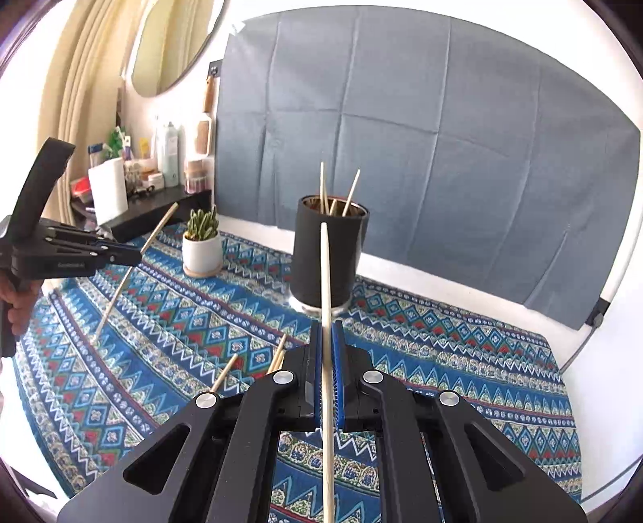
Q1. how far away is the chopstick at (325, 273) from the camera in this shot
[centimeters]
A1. The chopstick at (325, 273) lies at roughly 15.3 cm from the camera.

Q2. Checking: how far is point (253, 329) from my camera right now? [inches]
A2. Point (253, 329) has a depth from the camera of 13.4 in.

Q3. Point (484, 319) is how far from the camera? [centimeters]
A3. Along the camera's viewing axis, point (484, 319) is 41.6 cm out.

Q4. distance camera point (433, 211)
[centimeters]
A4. The distance from the camera to point (433, 211) is 47.9 cm.

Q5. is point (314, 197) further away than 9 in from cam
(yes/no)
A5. yes

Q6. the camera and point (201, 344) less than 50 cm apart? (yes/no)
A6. yes

